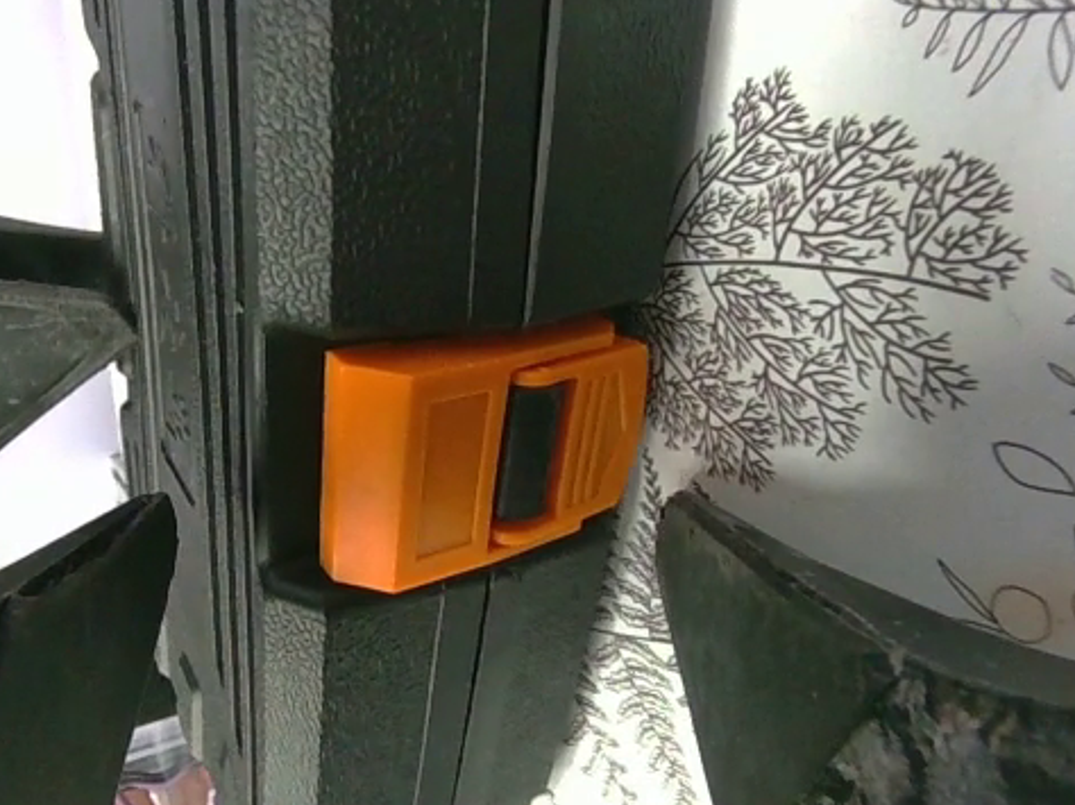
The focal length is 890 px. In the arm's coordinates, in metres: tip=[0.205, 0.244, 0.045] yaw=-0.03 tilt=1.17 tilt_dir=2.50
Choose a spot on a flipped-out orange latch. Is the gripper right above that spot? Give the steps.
Flipped-out orange latch: pixel (472, 450)
Going straight down, the gripper lands at: (414, 515)
Error right in the image: about 0.019 m
Error up in the image: about 0.019 m
Image right, in the arm's axes = (cos(yaw), sin(yaw)) = (cos(-0.03), sin(-0.03)) = (1.000, -0.030)
Image up, in the arm's axes = (-sin(yaw), cos(yaw)) = (0.030, 1.000)
Move = error right * image right + error up * image up = 0.019 * (1.000, -0.030) + 0.019 * (0.030, 1.000) = (0.020, 0.018) m
Target = tip + move = (0.205, 0.244) + (0.020, 0.018) = (0.225, 0.262) m
Length of the move = sqrt(0.020^2 + 0.018^2) = 0.027 m
Lined up (within 0.02 m)? 0.027 >= 0.02, so no
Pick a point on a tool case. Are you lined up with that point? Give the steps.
Tool case: pixel (398, 75)
Going straight down, the gripper lands at: (414, 515)
Error right in the image: about 0.020 m
Error up in the image: about 0.069 m
Image right, in the arm's axes = (cos(yaw), sin(yaw)) = (cos(-0.03), sin(-0.03)) = (1.000, -0.030)
Image up, in the arm's axes = (-sin(yaw), cos(yaw)) = (0.030, 1.000)
Move = error right * image right + error up * image up = 0.020 * (1.000, -0.030) + 0.069 * (0.030, 1.000) = (0.022, 0.068) m
Target = tip + move = (0.205, 0.244) + (0.022, 0.068) = (0.227, 0.312) m
Length of the move = sqrt(0.022^2 + 0.068^2) = 0.071 m
Lined up (within 0.02 m)? 0.071 >= 0.02, so no
